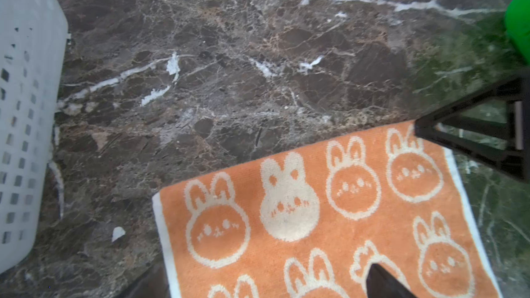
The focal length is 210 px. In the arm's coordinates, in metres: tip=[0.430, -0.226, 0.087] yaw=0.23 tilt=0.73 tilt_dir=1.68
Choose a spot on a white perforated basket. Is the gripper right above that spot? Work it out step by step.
White perforated basket: at (20, 24)
Going straight down, the gripper lands at: (253, 250)
Gap right in the image: about -0.151 m
Gap up in the image: about 0.136 m
Image right, in the arm's axes = (cos(yaw), sin(yaw)) = (cos(0.23), sin(0.23)) = (0.974, 0.228)
Image up, in the arm's axes = (-sin(yaw), cos(yaw)) = (-0.228, 0.974)
Move = gap right * image right + gap up * image up = -0.151 * (0.974, 0.228) + 0.136 * (-0.228, 0.974) = (-0.178, 0.098) m
New position = tip + move = (0.430, -0.226) + (-0.178, 0.098) = (0.252, -0.128) m
Length of the move = sqrt((-0.178)^2 + 0.098^2) = 0.203 m
Lined up (within 0.02 m)? 0.203 >= 0.02, so no
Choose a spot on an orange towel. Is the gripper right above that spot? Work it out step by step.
Orange towel: at (275, 231)
Going straight down, the gripper lands at: (253, 250)
Gap right in the image: about 0.018 m
Gap up in the image: about 0.013 m
Image right, in the arm's axes = (cos(yaw), sin(yaw)) = (cos(0.23), sin(0.23)) = (0.974, 0.228)
Image up, in the arm's axes = (-sin(yaw), cos(yaw)) = (-0.228, 0.974)
Move = gap right * image right + gap up * image up = 0.018 * (0.974, 0.228) + 0.013 * (-0.228, 0.974) = (0.015, 0.017) m
New position = tip + move = (0.430, -0.226) + (0.015, 0.017) = (0.445, -0.209) m
Length of the move = sqrt(0.015^2 + 0.017^2) = 0.023 m
Lined up (within 0.02 m)? 0.023 >= 0.02, so no
